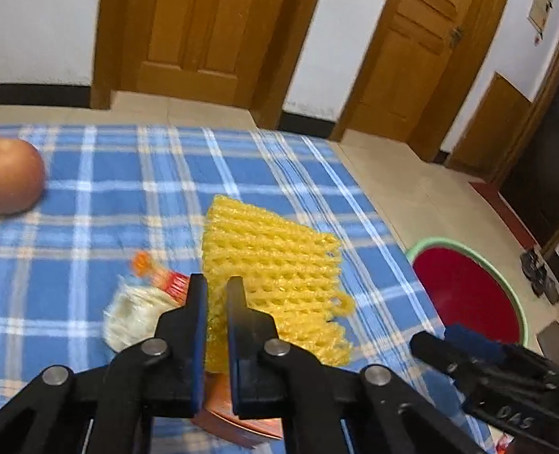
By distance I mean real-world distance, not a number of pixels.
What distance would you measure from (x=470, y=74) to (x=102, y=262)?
2395 millimetres

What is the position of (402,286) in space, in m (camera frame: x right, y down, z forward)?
(0.132, 0.063, 0.322)

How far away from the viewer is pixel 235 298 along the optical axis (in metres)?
0.106

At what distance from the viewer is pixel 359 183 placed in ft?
5.355

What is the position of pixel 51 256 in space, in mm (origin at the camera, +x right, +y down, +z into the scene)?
(-175, 27, 207)

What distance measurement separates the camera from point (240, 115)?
5.599 ft

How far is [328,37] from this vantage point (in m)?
1.390

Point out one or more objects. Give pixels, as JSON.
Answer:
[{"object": "yellow foam fruit net", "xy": [272, 275]}]

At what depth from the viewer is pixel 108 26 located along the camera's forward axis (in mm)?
1079

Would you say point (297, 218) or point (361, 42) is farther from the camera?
point (361, 42)

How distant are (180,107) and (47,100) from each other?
710 millimetres

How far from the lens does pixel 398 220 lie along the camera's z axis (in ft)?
4.981

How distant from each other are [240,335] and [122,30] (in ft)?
5.561

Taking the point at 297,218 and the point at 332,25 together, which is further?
the point at 332,25

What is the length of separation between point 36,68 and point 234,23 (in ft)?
3.383

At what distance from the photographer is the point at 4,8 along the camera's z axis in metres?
0.767

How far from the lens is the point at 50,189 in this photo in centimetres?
24.8

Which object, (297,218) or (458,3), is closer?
(297,218)
